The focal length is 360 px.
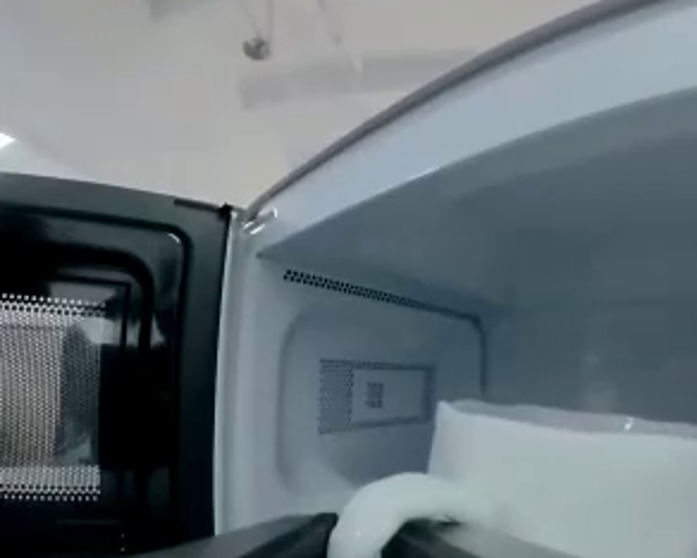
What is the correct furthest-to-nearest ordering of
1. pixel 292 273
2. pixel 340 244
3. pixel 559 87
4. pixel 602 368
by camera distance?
pixel 602 368 > pixel 292 273 > pixel 340 244 > pixel 559 87

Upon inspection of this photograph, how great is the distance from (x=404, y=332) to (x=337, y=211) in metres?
0.17

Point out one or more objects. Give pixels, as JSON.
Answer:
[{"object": "white cup", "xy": [578, 485]}]

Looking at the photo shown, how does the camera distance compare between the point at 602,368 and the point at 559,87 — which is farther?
the point at 602,368

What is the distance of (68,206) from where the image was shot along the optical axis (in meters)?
0.17

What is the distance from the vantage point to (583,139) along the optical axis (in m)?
0.08

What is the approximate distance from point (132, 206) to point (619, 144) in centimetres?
21.4

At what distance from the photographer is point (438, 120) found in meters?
0.12

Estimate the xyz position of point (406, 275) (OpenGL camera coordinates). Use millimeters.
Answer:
(41, 3, -254)

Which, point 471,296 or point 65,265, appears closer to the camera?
point 65,265

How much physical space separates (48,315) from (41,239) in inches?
1.61

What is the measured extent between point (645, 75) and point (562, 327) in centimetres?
28.1

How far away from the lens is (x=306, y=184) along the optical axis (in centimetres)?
17.3

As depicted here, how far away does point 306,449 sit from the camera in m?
0.21

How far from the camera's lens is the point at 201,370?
0.609 feet

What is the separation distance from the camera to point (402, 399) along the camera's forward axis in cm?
29.5

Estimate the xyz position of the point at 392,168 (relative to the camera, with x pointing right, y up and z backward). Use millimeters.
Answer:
(16, 40, -129)

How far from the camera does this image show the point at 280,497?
0.18m
